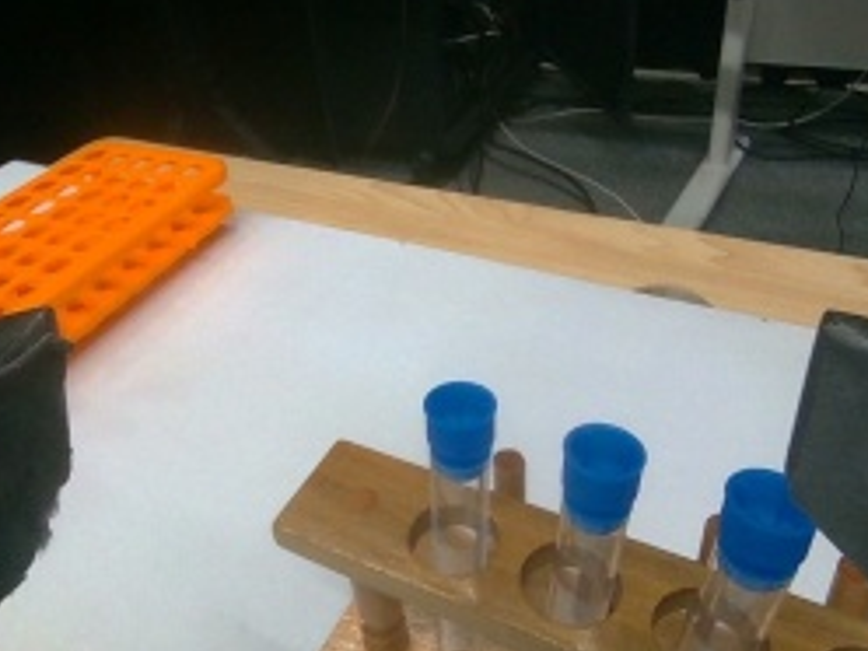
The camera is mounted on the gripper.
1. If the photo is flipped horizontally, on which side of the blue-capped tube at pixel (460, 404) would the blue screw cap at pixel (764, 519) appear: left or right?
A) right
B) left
B
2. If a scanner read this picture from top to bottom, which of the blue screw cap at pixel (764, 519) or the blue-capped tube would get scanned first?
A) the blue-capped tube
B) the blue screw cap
A
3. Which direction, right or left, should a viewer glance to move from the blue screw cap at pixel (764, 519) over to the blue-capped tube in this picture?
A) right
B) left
B
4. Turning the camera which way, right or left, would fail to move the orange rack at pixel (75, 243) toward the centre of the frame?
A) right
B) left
A
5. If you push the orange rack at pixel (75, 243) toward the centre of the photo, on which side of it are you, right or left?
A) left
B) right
A
